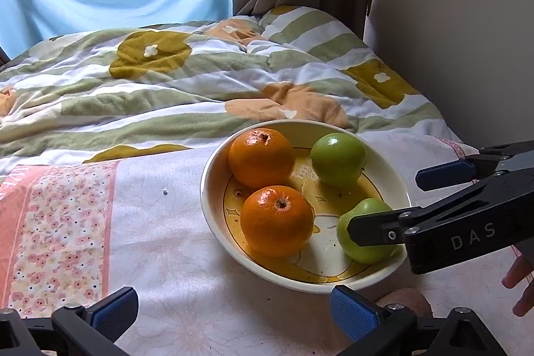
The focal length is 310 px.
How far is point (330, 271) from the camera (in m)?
0.248
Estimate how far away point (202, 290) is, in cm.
24.4
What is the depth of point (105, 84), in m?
0.762
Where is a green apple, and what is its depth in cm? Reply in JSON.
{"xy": [338, 155], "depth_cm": 27.0}
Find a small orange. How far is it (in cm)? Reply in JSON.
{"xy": [276, 217], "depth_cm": 22.8}
